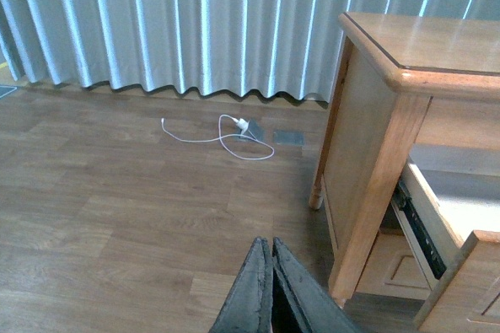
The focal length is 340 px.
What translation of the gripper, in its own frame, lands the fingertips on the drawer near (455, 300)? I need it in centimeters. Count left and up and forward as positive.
-21.3, -19.5, 14.8
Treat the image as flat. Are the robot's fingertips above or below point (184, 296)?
Above.
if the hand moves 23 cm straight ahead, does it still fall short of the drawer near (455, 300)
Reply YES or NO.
NO.
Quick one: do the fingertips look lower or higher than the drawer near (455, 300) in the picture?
Higher.
